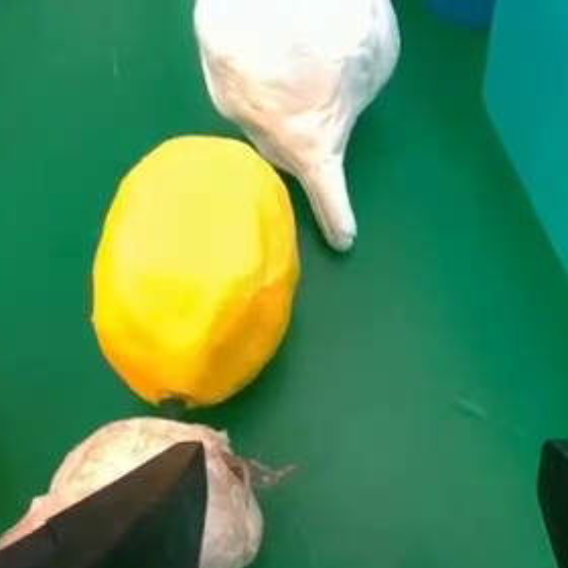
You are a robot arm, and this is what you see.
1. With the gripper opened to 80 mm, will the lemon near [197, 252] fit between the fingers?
Yes.
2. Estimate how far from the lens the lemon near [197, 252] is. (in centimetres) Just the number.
15.0
